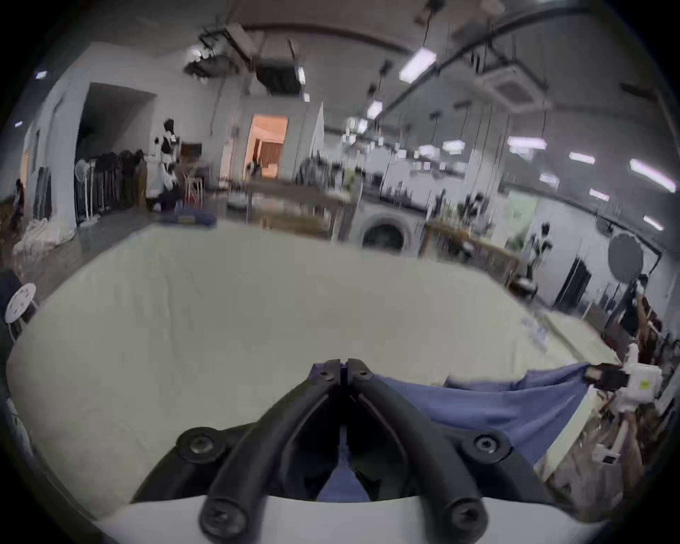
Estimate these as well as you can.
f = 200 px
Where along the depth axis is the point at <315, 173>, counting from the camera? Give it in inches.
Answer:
About 59.0 inches
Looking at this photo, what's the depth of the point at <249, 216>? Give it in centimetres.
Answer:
About 165.5 centimetres
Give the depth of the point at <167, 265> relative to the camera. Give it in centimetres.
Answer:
About 45.7 centimetres
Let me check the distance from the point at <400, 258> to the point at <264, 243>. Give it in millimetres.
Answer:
About 705 millimetres
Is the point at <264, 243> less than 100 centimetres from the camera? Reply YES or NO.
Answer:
YES
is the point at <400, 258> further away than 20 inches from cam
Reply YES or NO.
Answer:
YES
